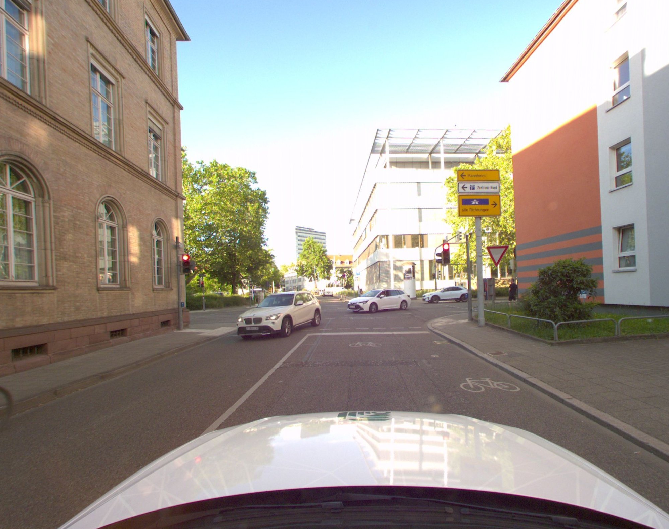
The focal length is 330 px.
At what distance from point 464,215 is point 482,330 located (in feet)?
12.7

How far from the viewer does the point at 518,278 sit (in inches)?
642

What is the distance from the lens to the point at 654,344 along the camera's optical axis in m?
6.21

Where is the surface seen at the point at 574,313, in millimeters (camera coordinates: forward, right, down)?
(7888, 6243, 1254)

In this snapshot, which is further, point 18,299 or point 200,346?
point 200,346

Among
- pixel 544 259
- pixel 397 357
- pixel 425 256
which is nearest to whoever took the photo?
pixel 397 357

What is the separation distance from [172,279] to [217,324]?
4012mm

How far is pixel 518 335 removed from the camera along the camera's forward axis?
8.50 metres

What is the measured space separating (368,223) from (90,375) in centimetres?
5346

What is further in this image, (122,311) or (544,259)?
(544,259)

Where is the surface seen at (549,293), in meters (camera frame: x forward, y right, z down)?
(8.50, 5.97, 0.79)

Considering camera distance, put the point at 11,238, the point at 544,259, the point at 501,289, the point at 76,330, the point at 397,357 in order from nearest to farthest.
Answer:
the point at 397,357
the point at 11,238
the point at 76,330
the point at 544,259
the point at 501,289

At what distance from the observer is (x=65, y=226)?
8961 millimetres

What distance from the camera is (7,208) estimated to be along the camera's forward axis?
779cm

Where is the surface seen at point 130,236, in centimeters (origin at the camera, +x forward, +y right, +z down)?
(1183, -686, -91)

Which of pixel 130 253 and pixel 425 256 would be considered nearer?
pixel 130 253

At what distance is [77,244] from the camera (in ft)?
30.6

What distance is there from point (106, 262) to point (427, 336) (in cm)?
1034

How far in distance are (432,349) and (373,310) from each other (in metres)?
11.5

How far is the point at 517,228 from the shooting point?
53.8 feet

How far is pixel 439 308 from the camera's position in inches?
825

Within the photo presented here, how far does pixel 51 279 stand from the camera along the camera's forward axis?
8406mm

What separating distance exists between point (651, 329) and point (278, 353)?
8999mm
